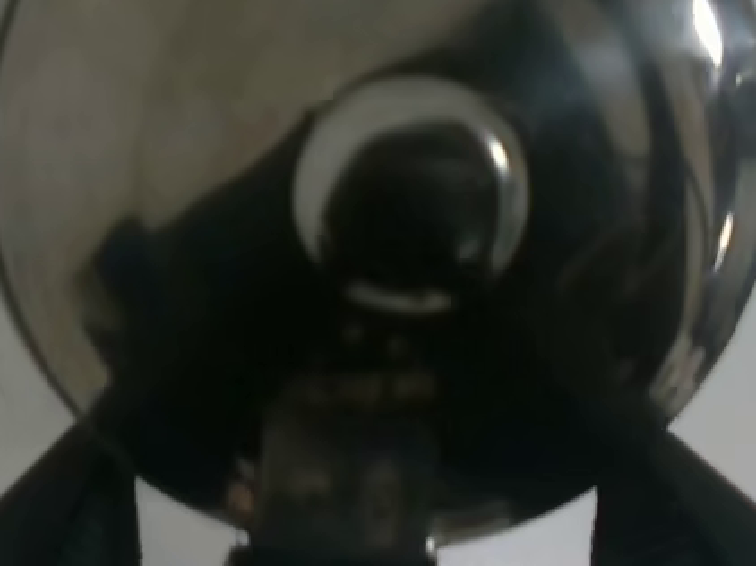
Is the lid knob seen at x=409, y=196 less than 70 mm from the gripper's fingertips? Yes.
